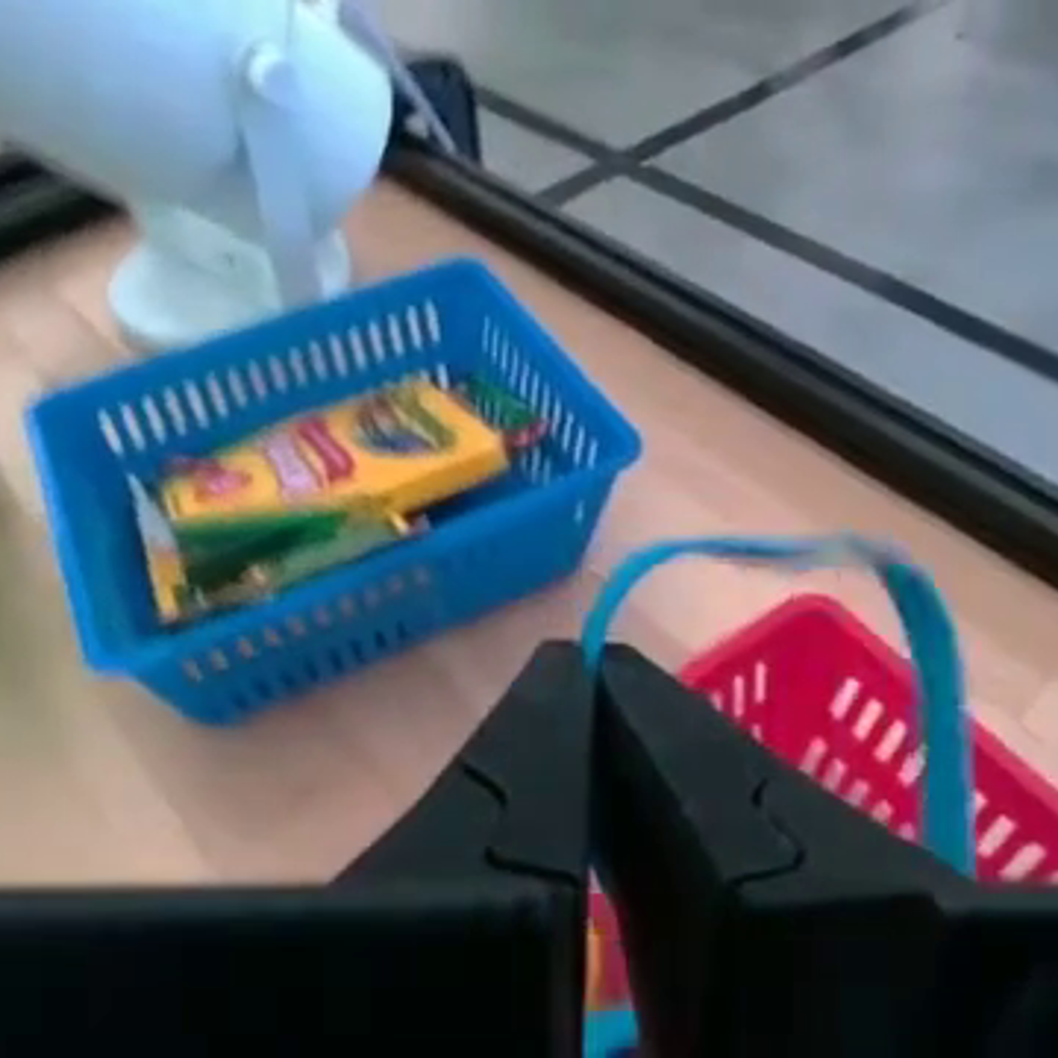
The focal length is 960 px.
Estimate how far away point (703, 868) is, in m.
0.064
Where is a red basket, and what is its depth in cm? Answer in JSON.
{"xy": [809, 680], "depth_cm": 23.0}
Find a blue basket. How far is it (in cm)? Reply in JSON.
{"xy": [436, 324], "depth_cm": 33.2}
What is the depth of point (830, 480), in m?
0.326
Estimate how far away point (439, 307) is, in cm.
32.8
